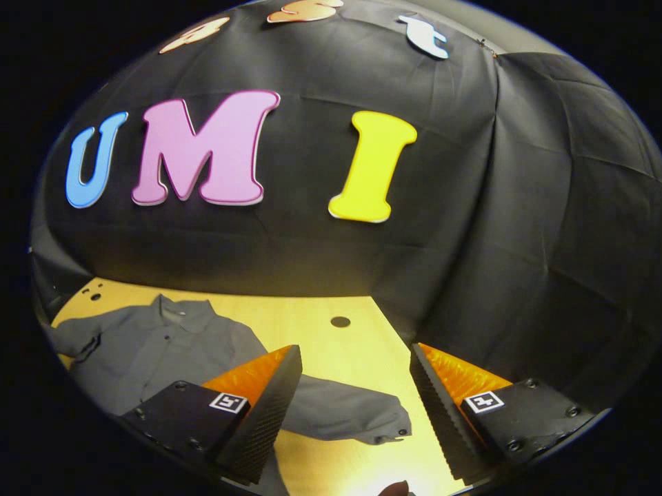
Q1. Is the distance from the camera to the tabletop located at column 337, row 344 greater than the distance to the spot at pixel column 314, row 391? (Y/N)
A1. Y

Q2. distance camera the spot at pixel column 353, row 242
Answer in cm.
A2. about 57.5cm

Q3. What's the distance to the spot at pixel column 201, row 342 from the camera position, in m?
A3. about 0.381m

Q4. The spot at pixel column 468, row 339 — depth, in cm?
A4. about 51.6cm

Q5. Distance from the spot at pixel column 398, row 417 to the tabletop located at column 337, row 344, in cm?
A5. about 23.2cm

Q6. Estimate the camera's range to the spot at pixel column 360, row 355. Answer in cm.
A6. about 40.9cm

